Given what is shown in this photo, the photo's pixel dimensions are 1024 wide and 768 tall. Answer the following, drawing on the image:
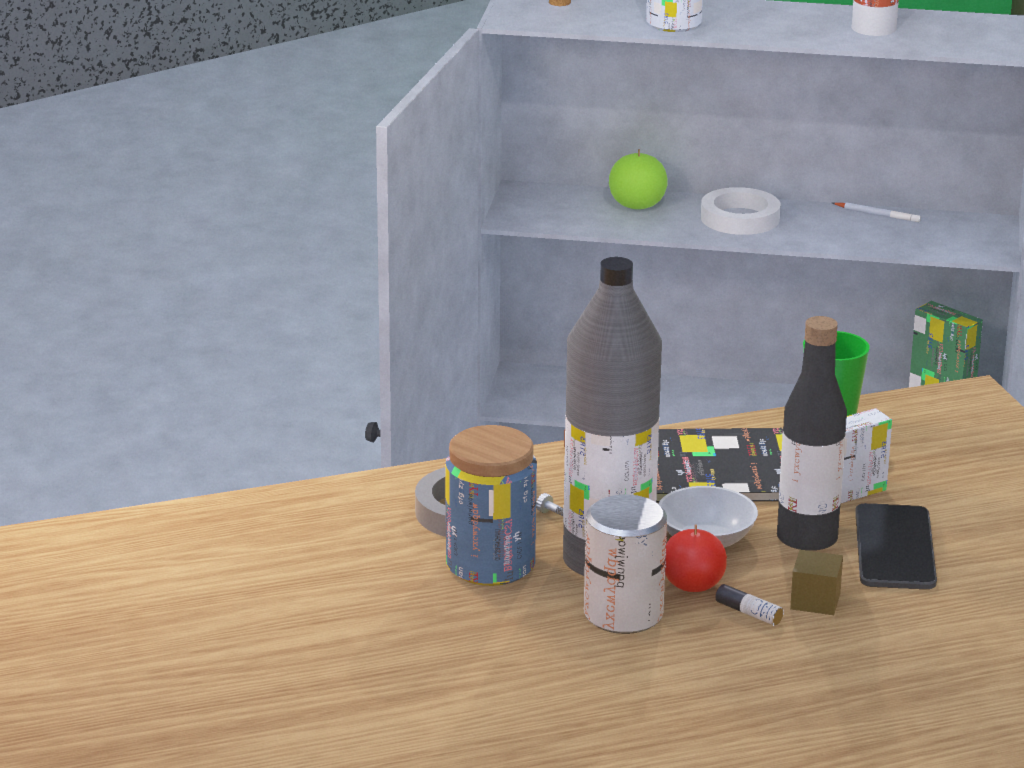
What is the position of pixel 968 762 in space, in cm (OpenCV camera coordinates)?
(39.1, 32.4, 235.6)

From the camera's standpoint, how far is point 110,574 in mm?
2619

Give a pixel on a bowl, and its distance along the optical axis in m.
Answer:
(710, 512), 2.714 m

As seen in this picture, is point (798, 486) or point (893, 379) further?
point (893, 379)

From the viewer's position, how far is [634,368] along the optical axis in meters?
2.52

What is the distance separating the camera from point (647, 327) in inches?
99.53

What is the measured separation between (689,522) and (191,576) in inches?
19.29

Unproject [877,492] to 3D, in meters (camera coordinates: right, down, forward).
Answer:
(0.368, 0.109, 2.772)

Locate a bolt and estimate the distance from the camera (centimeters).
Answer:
(548,505), 272.1 centimeters

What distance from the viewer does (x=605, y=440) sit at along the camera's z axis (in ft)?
8.37

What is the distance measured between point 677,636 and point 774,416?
453mm

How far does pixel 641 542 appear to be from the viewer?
2.49m

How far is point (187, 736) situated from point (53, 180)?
3.25m

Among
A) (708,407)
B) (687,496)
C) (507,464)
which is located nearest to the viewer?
(507,464)

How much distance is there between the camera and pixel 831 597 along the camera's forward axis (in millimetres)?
2557

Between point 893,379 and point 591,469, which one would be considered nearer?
point 591,469

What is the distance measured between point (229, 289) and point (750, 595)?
8.567 feet

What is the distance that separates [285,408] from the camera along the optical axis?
4624 mm

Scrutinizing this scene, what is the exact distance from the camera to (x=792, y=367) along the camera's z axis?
159.39 inches
